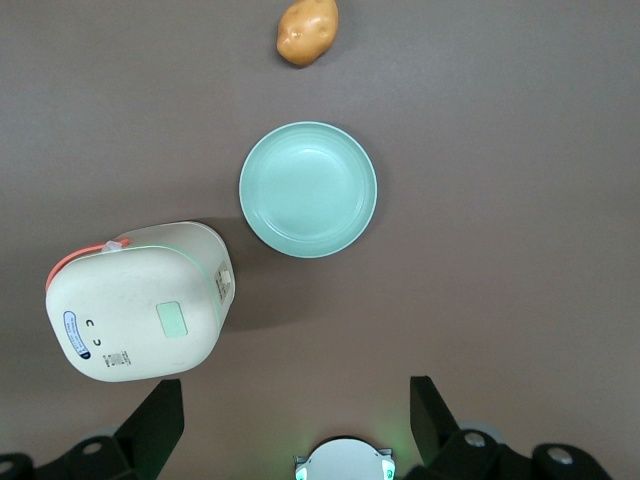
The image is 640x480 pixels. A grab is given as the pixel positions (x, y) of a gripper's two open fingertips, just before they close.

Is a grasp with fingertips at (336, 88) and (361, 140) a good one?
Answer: No

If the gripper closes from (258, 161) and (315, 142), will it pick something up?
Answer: No

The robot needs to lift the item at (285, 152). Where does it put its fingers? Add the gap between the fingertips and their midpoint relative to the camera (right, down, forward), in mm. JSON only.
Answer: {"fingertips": [[270, 124], [302, 178]], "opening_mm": 88, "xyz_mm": [-55, -129, 561]}

